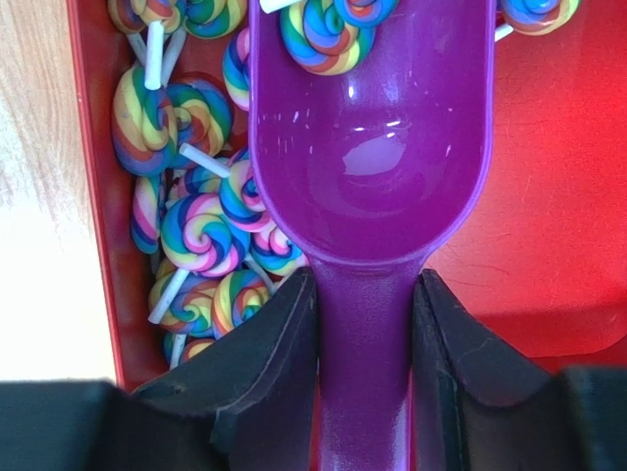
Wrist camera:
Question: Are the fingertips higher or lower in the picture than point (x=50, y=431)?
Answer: higher

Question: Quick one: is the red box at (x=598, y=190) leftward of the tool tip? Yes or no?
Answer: no

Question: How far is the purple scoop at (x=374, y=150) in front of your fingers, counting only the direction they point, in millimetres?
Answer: approx. 18 millimetres

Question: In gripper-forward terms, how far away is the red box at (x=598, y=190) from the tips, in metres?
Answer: approx. 0.070 metres

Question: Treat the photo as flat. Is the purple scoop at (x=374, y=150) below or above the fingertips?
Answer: above

